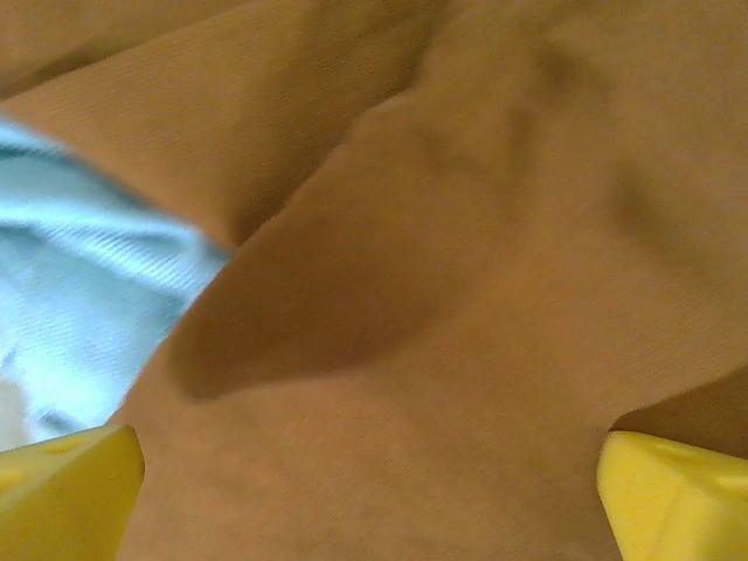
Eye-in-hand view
Query: Is the pale light-blue garment located at (81, 291) positioned less than 0.06 metres from the arm's fingertips?
(A) No
(B) Yes
Result: A
Query: How should the TCP move vertically in its camera image, up or down, to point straight at the brown cloth located at (469, 291)?
(A) up
(B) down
Result: A
Query: The brown cloth located at (469, 291): how far in front of the fingers, along the direction the hand points in meters?
Result: 0.014 metres.
Query: How far left/right must the TCP travel to sit in line with the brown cloth located at (469, 291) in meters?
Result: 0.020 metres right.
